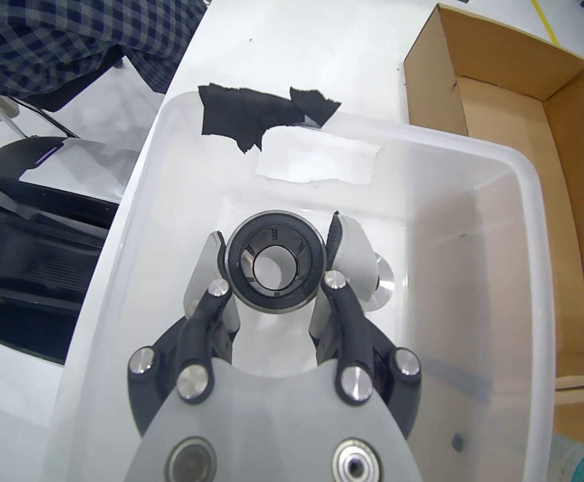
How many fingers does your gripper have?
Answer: Your gripper has two fingers.
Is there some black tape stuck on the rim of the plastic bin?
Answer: Yes, torn black tape is stuck over the bin's far rim.
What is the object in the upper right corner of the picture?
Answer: It is an open brown cardboard box.
I'd like to know the distance between the spot at pixel [347, 201] and the white label seen at [315, 157]. Use cm.
Answer: 6.6
